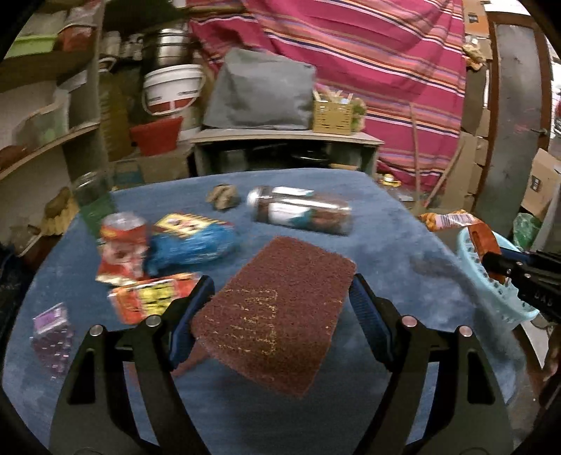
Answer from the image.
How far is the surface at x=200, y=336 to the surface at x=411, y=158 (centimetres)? 155.5
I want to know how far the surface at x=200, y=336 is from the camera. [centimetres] 7.4
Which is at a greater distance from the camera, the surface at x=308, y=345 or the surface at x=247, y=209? surface at x=247, y=209
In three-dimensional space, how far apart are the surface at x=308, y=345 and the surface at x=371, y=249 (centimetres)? 23.4
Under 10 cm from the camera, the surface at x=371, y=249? No
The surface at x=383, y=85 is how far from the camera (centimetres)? 97.6
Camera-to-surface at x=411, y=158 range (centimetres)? 123.2
